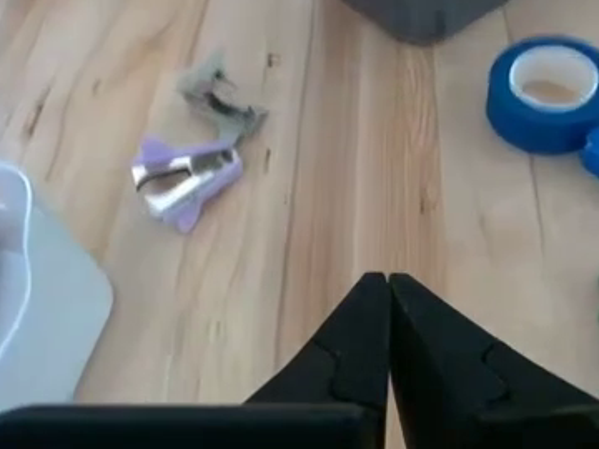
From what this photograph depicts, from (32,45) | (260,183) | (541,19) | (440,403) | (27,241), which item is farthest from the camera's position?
(32,45)

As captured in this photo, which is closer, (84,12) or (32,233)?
(32,233)

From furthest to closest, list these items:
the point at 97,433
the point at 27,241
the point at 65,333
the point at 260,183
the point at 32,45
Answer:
the point at 32,45 > the point at 260,183 > the point at 65,333 > the point at 27,241 > the point at 97,433

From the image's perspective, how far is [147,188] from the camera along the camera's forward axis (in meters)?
0.286

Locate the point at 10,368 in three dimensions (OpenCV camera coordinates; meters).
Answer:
(-0.107, 0.054, 0.211)

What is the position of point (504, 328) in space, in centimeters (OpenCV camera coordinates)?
(8.7, 4.4, 22.4)

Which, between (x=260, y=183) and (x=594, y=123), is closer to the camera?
(x=594, y=123)

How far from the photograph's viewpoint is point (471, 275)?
0.239 m

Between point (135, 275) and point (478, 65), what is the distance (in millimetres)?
221

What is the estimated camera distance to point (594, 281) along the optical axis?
8.85 inches

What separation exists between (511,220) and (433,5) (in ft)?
0.432

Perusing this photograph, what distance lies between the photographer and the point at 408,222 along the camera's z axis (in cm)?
26.0

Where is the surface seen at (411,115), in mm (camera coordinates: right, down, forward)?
(63, -60, 293)

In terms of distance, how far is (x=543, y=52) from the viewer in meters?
0.266

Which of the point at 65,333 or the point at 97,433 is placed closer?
the point at 97,433

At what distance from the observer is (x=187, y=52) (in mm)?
361

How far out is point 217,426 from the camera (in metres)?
0.036

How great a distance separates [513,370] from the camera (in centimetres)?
6.5

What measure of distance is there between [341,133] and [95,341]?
163mm

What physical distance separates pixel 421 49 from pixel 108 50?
0.215m

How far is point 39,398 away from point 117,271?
7.0cm

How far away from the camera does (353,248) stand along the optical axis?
10.21 inches

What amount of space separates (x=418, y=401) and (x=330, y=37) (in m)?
0.298
